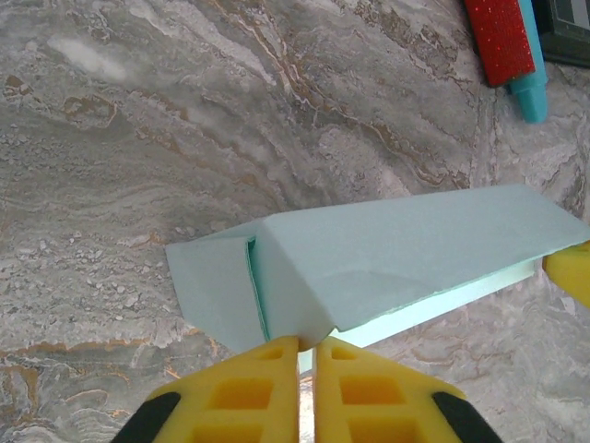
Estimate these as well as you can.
the surface at (272, 198) depth estimate: 22.1 cm.
the surface at (176, 220) distance from the surface at (523, 388): 36.2 cm.
viewer distance to the surface at (523, 388): 34.8 cm.
the surface at (418, 174) depth value: 29.1 cm.
